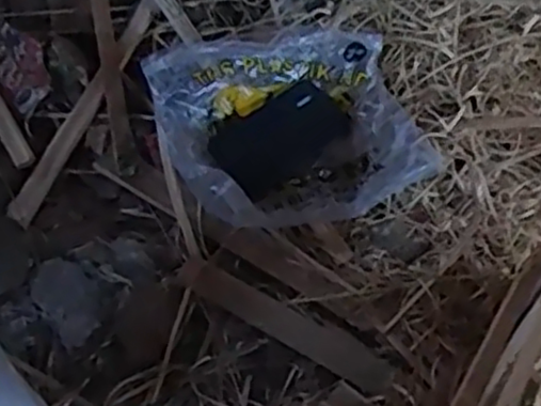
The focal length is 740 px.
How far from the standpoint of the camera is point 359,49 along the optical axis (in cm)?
85.5

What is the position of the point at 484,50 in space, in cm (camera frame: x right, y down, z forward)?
(24.2, -17.2, 82.5)

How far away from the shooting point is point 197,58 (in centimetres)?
78.5

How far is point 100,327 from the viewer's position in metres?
0.725

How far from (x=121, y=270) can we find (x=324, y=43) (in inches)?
13.65

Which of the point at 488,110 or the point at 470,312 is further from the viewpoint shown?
the point at 488,110

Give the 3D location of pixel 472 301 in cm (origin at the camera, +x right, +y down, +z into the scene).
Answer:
(19.8, 9.7, 71.8)

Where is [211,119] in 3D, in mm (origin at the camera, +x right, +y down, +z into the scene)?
(-63, -91, 805)

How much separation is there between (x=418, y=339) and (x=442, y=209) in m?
0.153

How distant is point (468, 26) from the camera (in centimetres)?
84.2

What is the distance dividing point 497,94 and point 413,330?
0.967 ft

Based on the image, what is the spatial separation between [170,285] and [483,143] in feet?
1.199

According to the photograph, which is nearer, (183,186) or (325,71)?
(183,186)

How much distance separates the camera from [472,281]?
2.373 ft

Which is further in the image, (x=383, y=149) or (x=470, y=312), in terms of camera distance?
(x=383, y=149)

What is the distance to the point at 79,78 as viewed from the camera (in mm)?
862

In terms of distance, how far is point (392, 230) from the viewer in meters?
0.758

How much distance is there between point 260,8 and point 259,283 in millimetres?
362

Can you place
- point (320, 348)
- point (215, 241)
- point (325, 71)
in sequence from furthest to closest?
point (325, 71)
point (215, 241)
point (320, 348)

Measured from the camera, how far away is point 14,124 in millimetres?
834

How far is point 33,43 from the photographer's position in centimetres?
87.0

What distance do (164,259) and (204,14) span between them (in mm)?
323

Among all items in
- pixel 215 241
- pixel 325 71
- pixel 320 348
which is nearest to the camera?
pixel 320 348
